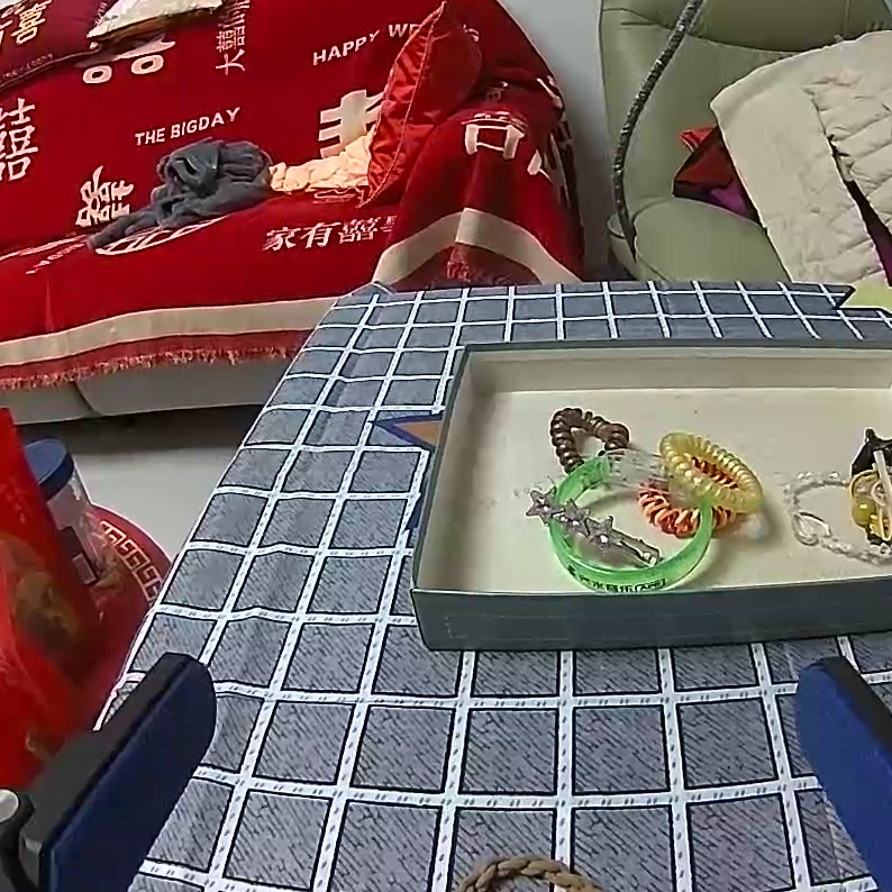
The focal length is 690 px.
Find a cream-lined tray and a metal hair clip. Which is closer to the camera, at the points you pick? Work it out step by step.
Cream-lined tray: at (790, 408), depth ~ 40.0 cm
Metal hair clip: at (597, 530), depth ~ 29.7 cm
Depths: 29.7 < 40.0
Answer: metal hair clip
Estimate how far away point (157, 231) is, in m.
1.23
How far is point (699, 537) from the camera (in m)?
0.29
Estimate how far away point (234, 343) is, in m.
1.14
